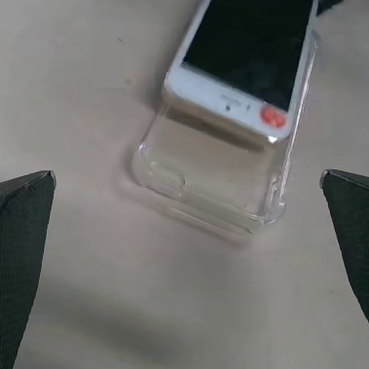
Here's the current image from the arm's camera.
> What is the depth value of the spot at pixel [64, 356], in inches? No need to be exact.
It's about 4 inches away.
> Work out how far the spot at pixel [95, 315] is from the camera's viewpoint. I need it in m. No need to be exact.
Roughly 0.11 metres from the viewpoint.
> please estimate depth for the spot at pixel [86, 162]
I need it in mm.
The camera is 140 millimetres from the spot at pixel [86, 162].
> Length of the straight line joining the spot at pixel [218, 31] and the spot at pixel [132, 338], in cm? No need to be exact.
They're about 14 centimetres apart.
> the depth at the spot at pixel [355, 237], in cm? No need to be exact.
That's 9 centimetres.
